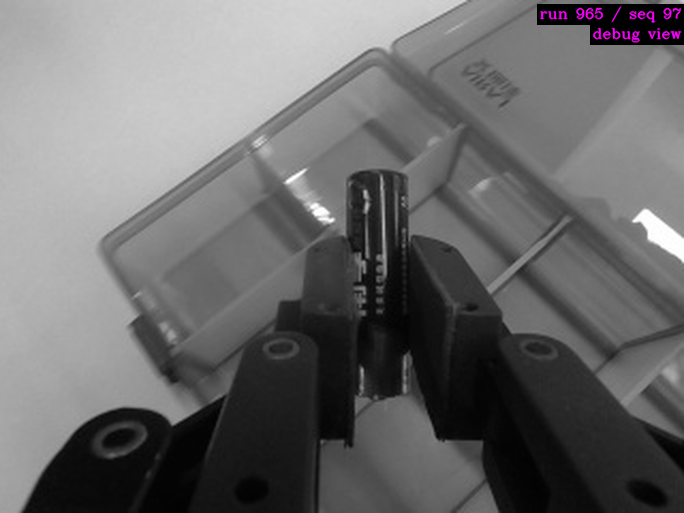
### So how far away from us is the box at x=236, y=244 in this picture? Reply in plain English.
In camera coordinates, the box at x=236, y=244 has a depth of 19.9 cm.

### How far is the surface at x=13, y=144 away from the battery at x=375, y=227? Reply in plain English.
The real-world distance between the surface at x=13, y=144 and the battery at x=375, y=227 is approximately 21.6 cm.

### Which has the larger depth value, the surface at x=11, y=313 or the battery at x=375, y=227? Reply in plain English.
Seen from the camera, of the surface at x=11, y=313 and the battery at x=375, y=227 the further one is the surface at x=11, y=313.

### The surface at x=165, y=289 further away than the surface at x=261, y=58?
Nope.

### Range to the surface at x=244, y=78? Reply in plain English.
Measured from the camera, the surface at x=244, y=78 is 23.1 cm away.

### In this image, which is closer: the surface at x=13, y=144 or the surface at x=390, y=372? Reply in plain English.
Looking at the surface at x=13, y=144 and the surface at x=390, y=372, the camera sits closer to the surface at x=390, y=372.

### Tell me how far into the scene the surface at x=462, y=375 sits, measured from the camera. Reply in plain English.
The surface at x=462, y=375 lies at roughly 7.4 cm from the camera.

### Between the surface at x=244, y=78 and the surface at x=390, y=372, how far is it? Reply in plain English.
The surface at x=244, y=78 lies at a distance from the surface at x=390, y=372 of about 18.6 cm.

